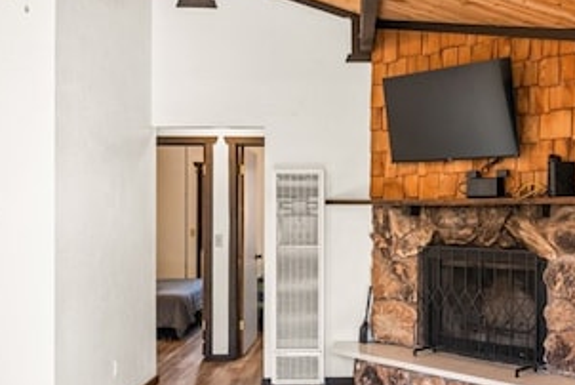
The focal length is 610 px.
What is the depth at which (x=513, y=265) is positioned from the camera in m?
4.02

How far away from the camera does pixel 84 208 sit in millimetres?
4174

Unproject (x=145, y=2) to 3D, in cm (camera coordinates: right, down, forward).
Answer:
(-113, -155, 542)

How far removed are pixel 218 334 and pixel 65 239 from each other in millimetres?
2576

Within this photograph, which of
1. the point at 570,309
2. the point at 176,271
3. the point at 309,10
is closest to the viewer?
the point at 570,309

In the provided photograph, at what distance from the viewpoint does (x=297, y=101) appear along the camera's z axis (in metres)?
5.34

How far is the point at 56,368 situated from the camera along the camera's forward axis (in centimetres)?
373

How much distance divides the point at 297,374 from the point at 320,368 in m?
0.20

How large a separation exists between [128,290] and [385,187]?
2.16m

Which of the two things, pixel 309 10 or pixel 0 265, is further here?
pixel 309 10

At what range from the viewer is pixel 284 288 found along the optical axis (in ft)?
17.1

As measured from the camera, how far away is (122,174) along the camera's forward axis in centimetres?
483

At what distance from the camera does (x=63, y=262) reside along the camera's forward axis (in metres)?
3.85

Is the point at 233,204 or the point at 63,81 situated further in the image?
the point at 233,204

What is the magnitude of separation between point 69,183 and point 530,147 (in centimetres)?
296

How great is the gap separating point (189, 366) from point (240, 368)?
1.68 ft

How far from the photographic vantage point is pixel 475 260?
4275mm

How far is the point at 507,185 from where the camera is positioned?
408 centimetres

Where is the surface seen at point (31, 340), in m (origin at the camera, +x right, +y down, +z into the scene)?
(-1.44, 0.86, 3.73)

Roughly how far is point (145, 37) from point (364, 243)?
249 centimetres

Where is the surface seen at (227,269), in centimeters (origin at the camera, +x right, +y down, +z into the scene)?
(-56, 76, 609)

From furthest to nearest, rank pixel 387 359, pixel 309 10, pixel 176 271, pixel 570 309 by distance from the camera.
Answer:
pixel 176 271, pixel 309 10, pixel 387 359, pixel 570 309

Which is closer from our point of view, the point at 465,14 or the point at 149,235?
the point at 465,14
